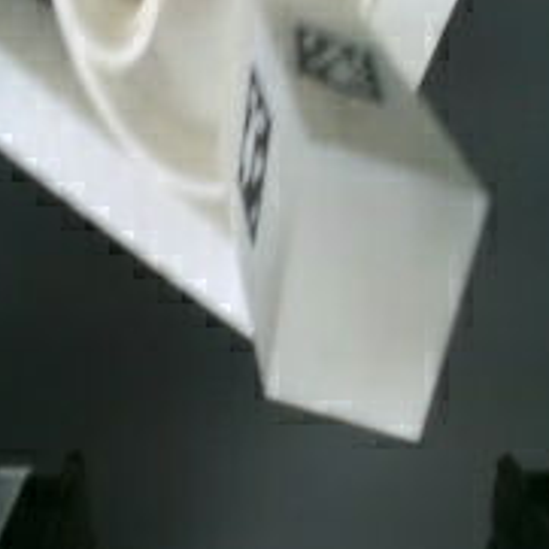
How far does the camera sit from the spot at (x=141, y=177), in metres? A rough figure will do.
0.17 m
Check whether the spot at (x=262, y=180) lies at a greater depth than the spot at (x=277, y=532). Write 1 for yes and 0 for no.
0
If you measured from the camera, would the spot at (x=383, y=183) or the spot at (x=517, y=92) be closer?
the spot at (x=383, y=183)
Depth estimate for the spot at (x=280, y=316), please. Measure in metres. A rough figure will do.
0.10 m
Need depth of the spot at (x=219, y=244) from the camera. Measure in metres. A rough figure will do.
0.18 m
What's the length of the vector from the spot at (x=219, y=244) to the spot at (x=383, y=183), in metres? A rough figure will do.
0.10 m
